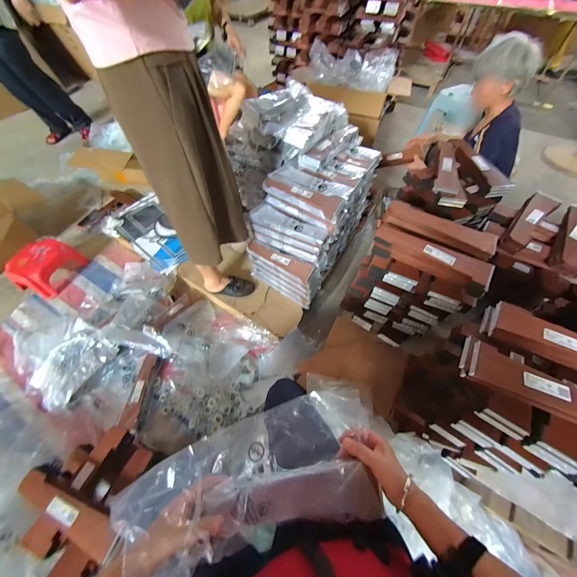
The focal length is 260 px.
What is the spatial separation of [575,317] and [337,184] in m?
0.85

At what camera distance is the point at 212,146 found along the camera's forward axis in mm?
695

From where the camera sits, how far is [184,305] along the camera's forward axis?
1.18 metres

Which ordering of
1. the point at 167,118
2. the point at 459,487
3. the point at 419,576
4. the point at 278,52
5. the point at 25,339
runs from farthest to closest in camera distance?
the point at 278,52, the point at 25,339, the point at 459,487, the point at 167,118, the point at 419,576

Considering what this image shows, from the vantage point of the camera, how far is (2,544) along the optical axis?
0.66 meters

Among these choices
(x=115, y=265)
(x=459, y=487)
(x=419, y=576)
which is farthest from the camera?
(x=115, y=265)

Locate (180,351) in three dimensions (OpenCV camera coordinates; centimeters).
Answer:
(-44.3, 25.9, 107.4)

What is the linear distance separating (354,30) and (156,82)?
166.0 cm

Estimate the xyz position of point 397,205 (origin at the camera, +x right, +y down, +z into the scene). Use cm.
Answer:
(32.0, -24.3, 77.0)

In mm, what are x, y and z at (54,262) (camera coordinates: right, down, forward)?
(-1127, -125, 1260)

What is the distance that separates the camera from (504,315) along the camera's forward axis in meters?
0.59

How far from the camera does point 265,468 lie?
45.7cm

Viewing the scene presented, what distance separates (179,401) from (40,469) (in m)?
0.40

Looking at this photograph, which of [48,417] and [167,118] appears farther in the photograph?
[48,417]

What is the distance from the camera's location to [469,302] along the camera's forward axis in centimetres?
71.0

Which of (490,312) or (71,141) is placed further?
(71,141)

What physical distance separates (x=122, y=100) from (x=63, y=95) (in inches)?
73.83

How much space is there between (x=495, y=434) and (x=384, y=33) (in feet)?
6.52

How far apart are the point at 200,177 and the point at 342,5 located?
150.7cm

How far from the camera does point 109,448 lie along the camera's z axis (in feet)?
2.41

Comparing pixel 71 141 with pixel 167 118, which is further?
pixel 71 141

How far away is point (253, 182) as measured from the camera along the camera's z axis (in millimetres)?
1088

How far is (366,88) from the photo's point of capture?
50.95 inches
